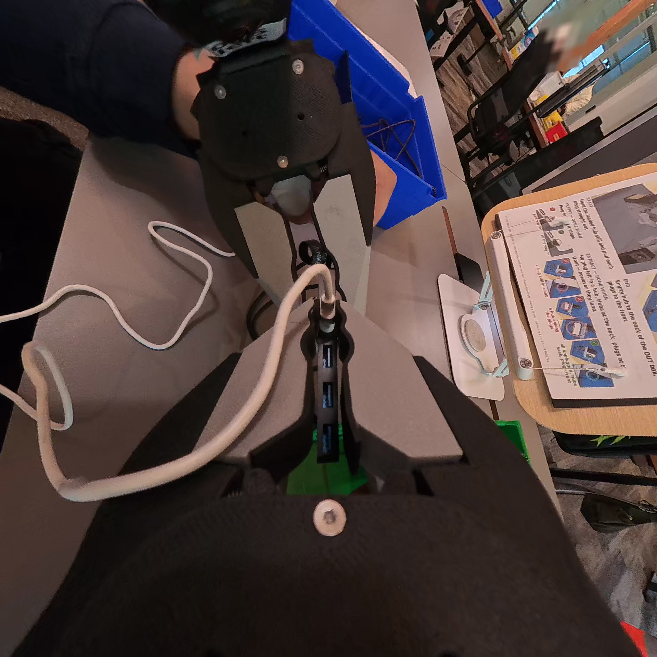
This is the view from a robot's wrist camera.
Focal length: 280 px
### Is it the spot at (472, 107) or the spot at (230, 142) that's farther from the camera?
spot at (472, 107)

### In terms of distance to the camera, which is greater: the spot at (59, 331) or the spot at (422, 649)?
spot at (59, 331)

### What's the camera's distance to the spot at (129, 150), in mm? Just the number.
247

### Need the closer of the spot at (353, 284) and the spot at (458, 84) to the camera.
spot at (353, 284)

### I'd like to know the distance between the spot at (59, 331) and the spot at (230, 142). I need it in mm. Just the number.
167

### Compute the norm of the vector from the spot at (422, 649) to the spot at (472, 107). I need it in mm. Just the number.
3551

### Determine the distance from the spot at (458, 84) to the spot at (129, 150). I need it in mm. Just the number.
5953

